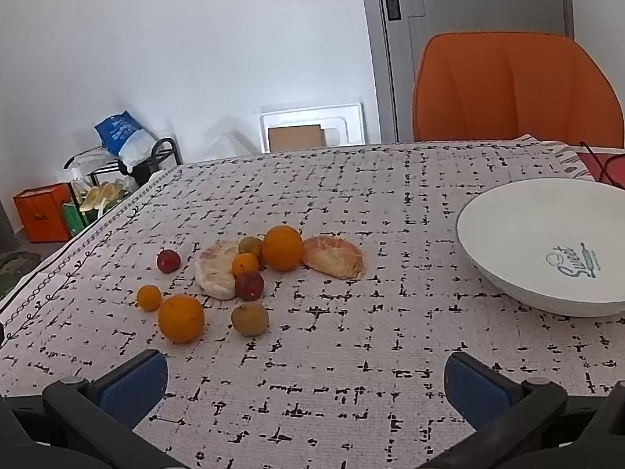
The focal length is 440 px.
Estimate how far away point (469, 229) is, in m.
0.35
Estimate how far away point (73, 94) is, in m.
2.04
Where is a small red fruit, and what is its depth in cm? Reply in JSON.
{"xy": [166, 261], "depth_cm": 42.5}
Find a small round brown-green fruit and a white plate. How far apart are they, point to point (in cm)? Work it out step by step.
Small round brown-green fruit: pixel (250, 318), depth ≈ 31.9 cm
White plate: pixel (573, 247), depth ≈ 33.7 cm
Gap across the image ≈ 28.7 cm
Depth gap = 33.7 - 31.9 = 1.8 cm
Total distance = sqrt(gap across the image^2 + depth gap^2) = sqrt(28.7^2 + 1.8^2) = 28.8 cm
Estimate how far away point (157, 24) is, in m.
1.77
